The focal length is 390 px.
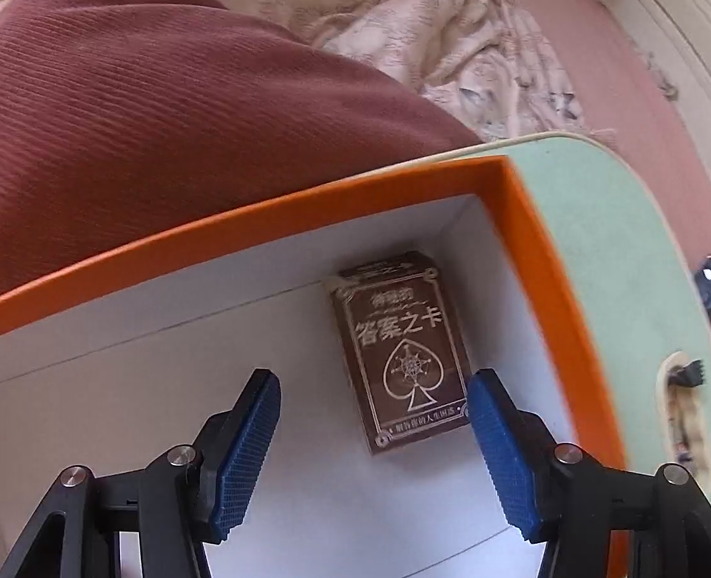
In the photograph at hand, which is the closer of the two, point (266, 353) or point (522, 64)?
point (266, 353)

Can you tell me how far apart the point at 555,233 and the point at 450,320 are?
0.08 meters

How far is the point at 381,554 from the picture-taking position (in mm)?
125

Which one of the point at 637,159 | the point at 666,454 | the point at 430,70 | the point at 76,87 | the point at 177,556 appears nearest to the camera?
the point at 177,556

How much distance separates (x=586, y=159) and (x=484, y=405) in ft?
0.52

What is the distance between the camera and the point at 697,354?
155 mm

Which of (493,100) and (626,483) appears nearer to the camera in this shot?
(626,483)

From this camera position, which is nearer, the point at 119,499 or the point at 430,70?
the point at 119,499

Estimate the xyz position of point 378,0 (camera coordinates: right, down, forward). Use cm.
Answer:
(2.4, -33.6, 36.8)

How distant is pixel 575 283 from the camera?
0.16 metres

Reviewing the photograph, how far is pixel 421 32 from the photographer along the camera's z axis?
35.0 centimetres

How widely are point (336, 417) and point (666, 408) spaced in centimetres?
16.6

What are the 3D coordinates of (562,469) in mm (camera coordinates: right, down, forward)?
(43, 38, 67)

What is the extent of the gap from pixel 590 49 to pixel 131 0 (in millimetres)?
635

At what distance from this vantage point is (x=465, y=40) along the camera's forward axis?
0.38 metres

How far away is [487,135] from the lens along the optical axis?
355 millimetres

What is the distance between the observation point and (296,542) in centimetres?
12.3

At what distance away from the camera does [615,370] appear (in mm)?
149

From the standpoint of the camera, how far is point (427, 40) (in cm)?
35.6

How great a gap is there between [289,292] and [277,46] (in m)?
0.12

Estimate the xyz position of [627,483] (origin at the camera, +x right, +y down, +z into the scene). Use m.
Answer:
(0.059, 0.043, 0.063)

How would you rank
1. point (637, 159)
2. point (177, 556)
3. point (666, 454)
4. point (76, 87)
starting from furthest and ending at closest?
point (637, 159)
point (666, 454)
point (76, 87)
point (177, 556)

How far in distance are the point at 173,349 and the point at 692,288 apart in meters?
0.27
